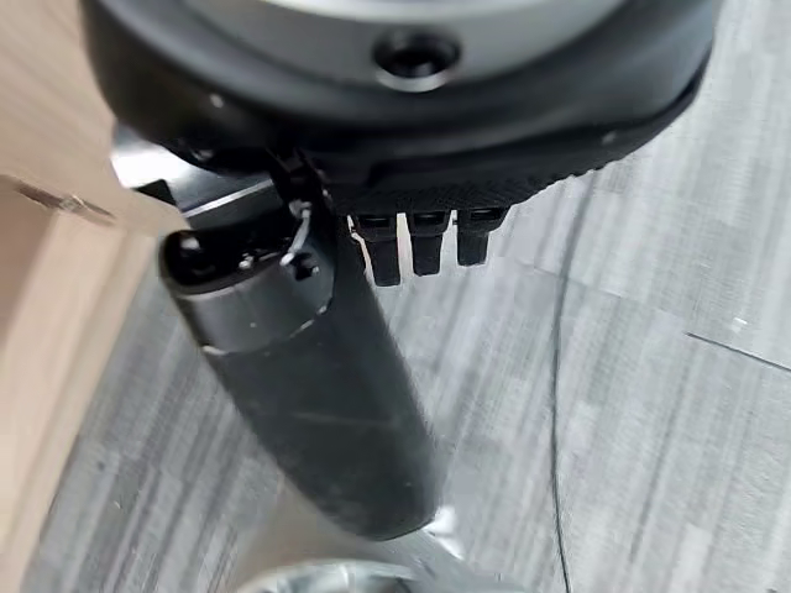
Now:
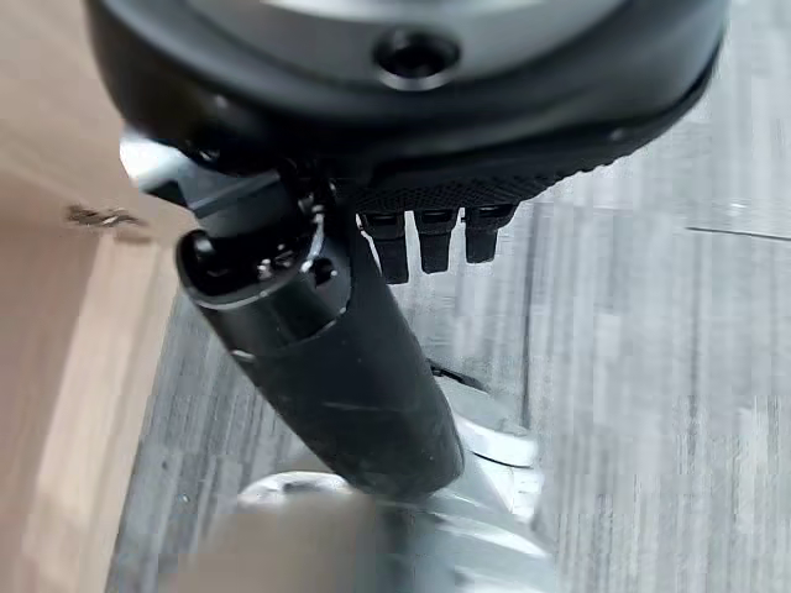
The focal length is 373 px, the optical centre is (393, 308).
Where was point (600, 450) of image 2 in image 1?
[544, 536]
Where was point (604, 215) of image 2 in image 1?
[607, 300]
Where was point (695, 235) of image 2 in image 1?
[691, 342]
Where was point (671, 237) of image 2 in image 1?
[668, 339]
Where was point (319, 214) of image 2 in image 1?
on the gripper
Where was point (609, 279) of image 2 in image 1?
[596, 368]
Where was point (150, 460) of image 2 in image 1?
[86, 456]
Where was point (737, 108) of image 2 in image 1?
[769, 218]
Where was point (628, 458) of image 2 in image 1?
[569, 550]
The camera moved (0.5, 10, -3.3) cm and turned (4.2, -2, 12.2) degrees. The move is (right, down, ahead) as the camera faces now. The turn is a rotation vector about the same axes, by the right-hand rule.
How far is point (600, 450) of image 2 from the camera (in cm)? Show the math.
Same point in image 1: (544, 536)
Lens distortion: small
Corrected for the turn = (544, 536) rotated by (-4.2, 2, -12.2) degrees = (618, 538)
Parallax in y = 538 - 450 = 88 px
Pixels from centre = 538 - 308 = 230 px
Depth = (focal length × move down - pixels from centre × move ahead) / parallax = (373 × 10 - 230 × (-3.3)) / 88 = (3730 - (-759)) / 88 = 4489 / 88 = 51.0 cm
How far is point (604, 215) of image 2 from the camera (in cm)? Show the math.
Same point in image 1: (607, 300)
Lens distortion: small
Corrected for the turn = (607, 300) rotated by (-4.2, 2, -12.2) degrees = (620, 280)
Parallax in y = 280 - 215 = 65 px
Pixels from centre = 280 - 308 = -28 px
Depth = (focal length × move down - pixels from centre × move ahead) / parallax = (373 × 10 - (-28) × (-3.3)) / 65 = (3730 - 92.4) / 65 = 3637.6 / 65 = 56.0 cm
